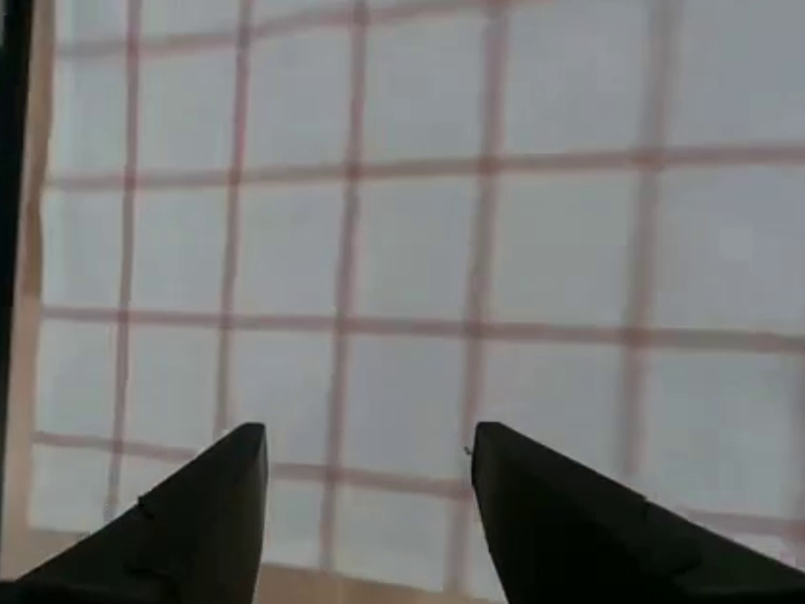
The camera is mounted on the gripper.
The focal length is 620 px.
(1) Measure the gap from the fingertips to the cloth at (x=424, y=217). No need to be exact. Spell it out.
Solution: sixteen centimetres
